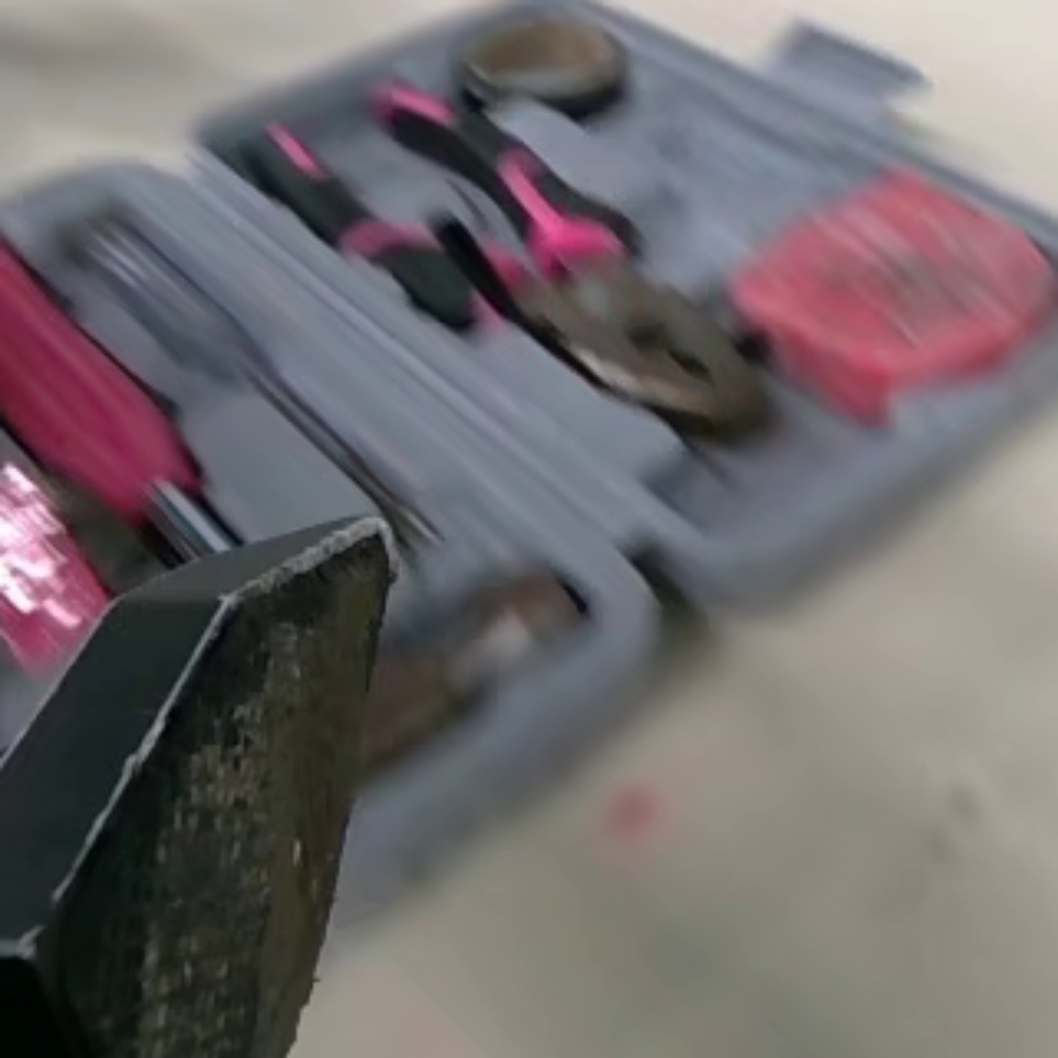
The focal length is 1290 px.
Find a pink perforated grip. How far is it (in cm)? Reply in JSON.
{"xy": [67, 400], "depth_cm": 23.7}
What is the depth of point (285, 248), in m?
0.274
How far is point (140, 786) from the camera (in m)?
0.062
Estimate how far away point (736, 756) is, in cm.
20.0
